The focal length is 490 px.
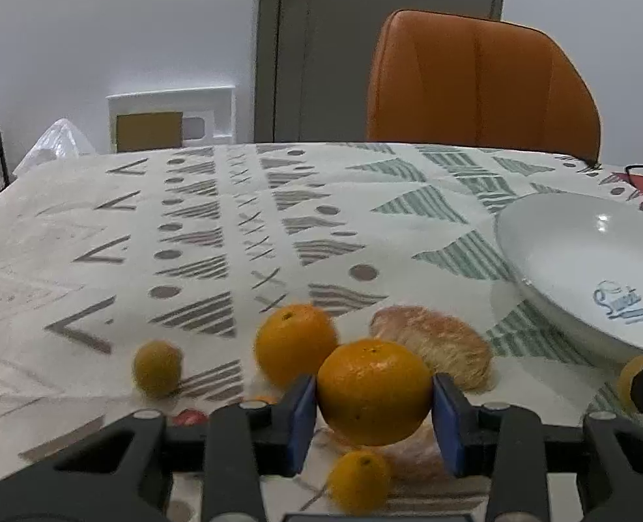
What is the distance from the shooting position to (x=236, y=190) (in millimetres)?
418

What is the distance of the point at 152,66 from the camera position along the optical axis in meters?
1.511

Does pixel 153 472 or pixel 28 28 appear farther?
pixel 28 28

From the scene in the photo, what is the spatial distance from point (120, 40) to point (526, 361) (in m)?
1.659

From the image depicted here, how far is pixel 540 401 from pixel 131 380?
8.21 inches

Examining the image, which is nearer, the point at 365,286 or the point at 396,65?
the point at 365,286

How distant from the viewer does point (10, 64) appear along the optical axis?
4.534 ft

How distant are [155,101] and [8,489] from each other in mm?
1683

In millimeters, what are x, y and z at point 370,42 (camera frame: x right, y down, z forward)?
(157, -773, 1587)

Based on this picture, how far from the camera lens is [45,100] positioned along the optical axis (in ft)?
4.867

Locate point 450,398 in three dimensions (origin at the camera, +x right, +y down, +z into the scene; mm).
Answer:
(33, 36, 119)

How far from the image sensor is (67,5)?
52.41 inches

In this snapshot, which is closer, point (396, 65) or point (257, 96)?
point (396, 65)

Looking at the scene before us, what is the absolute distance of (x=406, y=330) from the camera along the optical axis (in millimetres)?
252

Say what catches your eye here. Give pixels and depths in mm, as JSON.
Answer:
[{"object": "orange", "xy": [374, 390], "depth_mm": 132}]

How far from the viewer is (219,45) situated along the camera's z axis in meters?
1.518

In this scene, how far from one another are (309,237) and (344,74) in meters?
1.449

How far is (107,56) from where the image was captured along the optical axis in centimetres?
145.9
